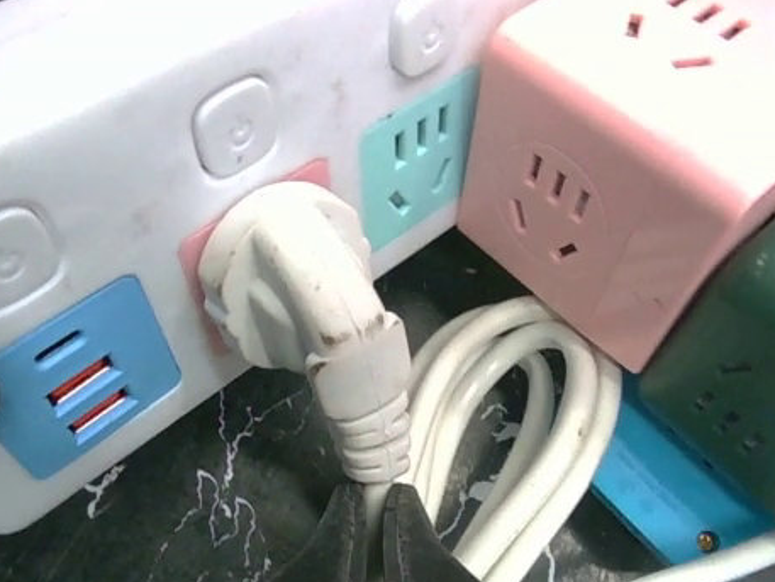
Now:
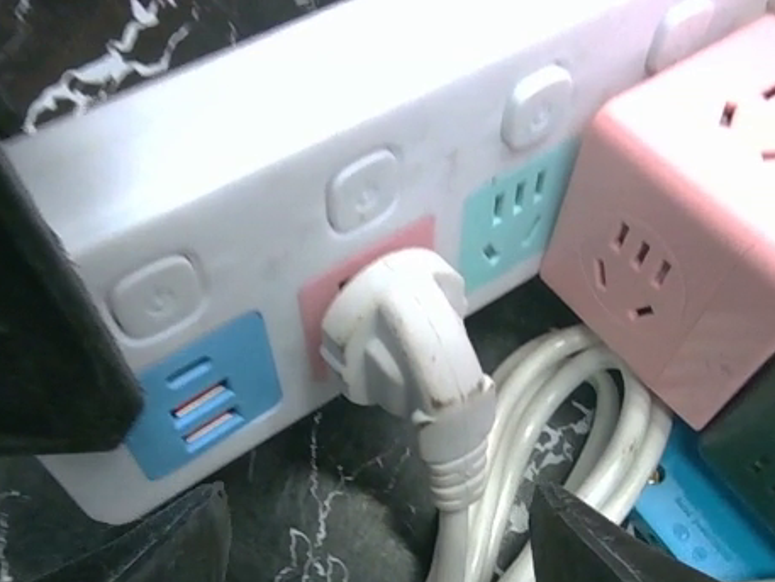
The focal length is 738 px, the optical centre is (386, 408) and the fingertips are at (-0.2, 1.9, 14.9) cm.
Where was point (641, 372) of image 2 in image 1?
[572, 317]
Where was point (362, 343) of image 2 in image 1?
[243, 285]
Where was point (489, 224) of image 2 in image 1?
[392, 168]
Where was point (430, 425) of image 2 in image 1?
[325, 367]
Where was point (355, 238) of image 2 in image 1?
[235, 184]
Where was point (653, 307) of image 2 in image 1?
[576, 244]
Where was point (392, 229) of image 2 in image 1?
[279, 174]
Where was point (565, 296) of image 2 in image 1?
[486, 246]
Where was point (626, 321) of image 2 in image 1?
[551, 264]
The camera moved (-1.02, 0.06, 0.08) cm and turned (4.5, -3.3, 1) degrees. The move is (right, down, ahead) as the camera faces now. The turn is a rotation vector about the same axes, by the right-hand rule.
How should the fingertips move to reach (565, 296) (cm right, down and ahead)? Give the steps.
Same point in image 1: (486, 246)
Lens distortion: small
Without the rotation = (486, 246) rotated by (-4.5, 3.3, -1) degrees = (526, 303)
Shift in x = 526 - 565 = -39 px
Pixels from centre = 526 - 386 = 140 px
Depth = (focal length * move right - pixels from centre * move ahead) / shift = (738 * (-1.02) - 140 * 0.08) / (-39) = (-752.76 - 11.2) / (-39) = -763.96 / (-39) = 19.6 cm
Right of the camera = (x - centre x) * depth / focal length = (565 - 386) * 19.6 / 738 = 4.8 cm
Down from the camera = (y - centre y) * depth / focal length = (296 - 408) * 19.6 / 738 = -3.0 cm
From the fingertips = (right, down, depth) - fingertips = (4.8, -3.0, 19.6) - (-0.2, 1.9, 14.9) = (5.0, -4.9, 4.7) cm
Between the fingers? no
